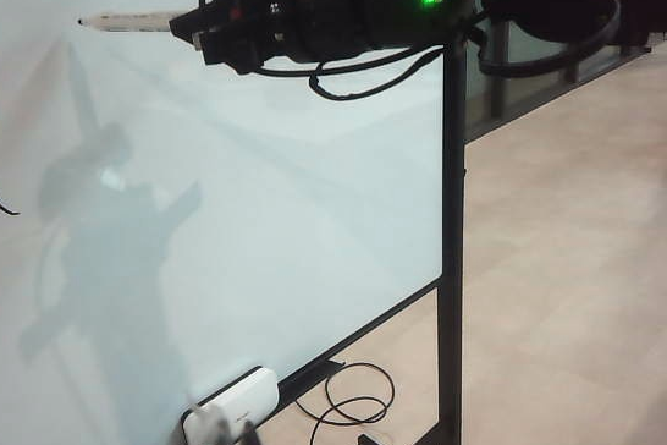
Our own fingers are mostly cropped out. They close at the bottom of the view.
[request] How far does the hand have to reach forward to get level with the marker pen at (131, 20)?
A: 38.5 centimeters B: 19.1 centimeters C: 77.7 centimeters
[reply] A
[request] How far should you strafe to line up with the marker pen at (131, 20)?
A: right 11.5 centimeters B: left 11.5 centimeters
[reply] B
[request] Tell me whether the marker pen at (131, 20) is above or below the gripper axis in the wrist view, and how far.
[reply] up 0.5 centimeters
